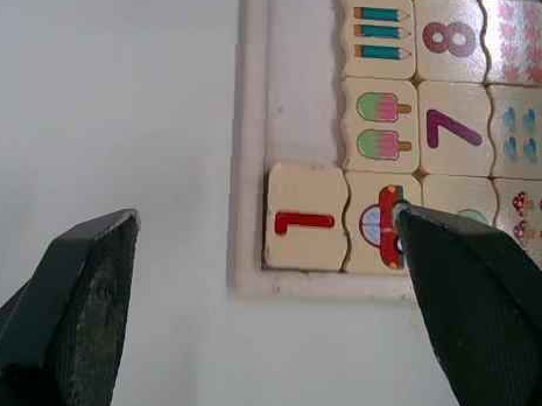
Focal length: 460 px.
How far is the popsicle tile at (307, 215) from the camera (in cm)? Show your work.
Physical size ≈ 3.6 cm
Endpoints: (304, 270), (310, 167)
Size in the image = √((310 − 304)² + (270 − 167)²) = 103 px
Depth = focal length × physical size ÷ size in the image = 460 × 3.6 ÷ 103 = 16.1 cm
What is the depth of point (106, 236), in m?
0.083
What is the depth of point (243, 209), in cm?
16.1
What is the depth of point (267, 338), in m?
0.155
